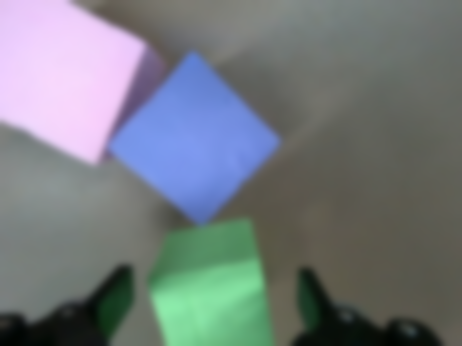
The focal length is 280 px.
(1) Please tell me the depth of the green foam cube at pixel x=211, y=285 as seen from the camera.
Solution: 14.0 centimetres
